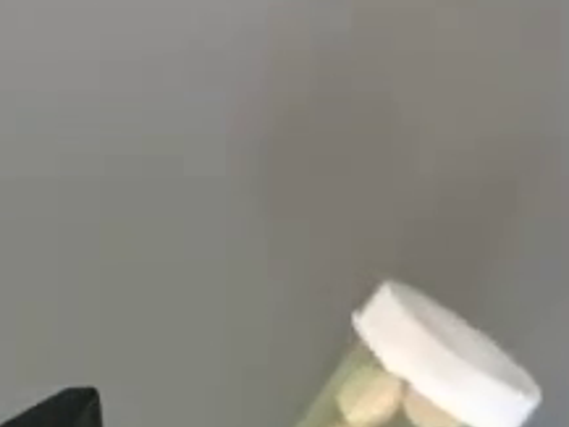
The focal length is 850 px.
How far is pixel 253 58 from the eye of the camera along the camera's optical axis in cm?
12.5

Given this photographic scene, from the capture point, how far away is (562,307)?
0.132m

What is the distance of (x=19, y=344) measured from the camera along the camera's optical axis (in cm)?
13.1

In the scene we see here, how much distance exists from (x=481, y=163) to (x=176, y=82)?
0.153 feet

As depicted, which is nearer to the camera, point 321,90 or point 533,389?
point 533,389

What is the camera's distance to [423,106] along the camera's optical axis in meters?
0.127

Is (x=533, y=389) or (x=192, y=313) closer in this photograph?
(x=533, y=389)

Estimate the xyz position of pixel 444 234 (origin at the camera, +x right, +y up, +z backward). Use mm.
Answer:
(24, -3, -130)

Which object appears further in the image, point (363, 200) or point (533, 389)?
point (363, 200)

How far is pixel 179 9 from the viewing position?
0.124 m

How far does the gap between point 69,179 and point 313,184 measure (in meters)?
0.036

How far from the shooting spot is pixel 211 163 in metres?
0.128

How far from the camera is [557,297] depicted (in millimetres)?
132

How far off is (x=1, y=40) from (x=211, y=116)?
0.105 ft

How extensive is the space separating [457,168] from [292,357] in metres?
0.038

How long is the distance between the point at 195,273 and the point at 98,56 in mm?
35

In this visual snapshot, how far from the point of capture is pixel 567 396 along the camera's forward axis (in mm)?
135

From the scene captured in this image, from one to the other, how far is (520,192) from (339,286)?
0.101ft

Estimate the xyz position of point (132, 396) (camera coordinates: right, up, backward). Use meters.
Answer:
(-0.024, -0.029, -0.133)

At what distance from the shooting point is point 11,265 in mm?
129

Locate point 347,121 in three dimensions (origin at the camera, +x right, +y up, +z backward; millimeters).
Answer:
(9, 13, -127)
